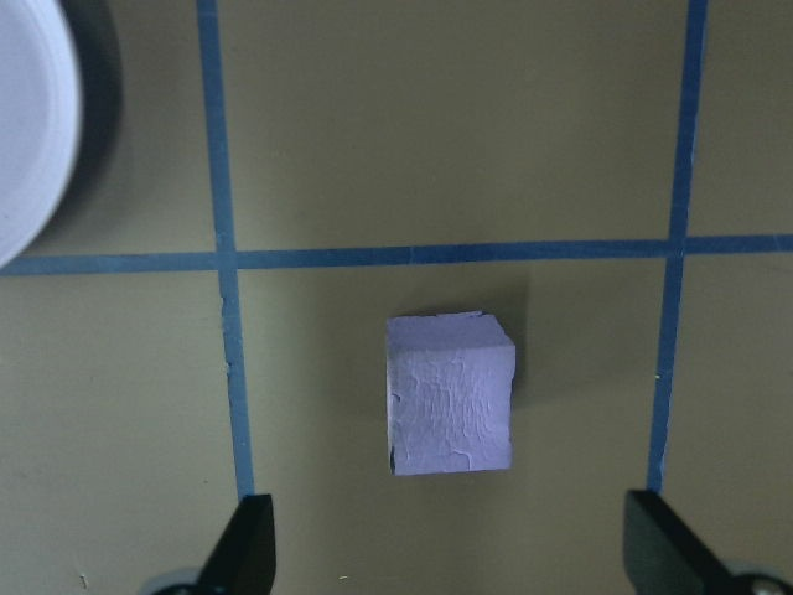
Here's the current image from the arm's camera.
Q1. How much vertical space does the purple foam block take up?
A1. About 6.2cm

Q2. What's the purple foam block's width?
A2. About 5.5cm

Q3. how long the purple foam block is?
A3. About 8.0cm

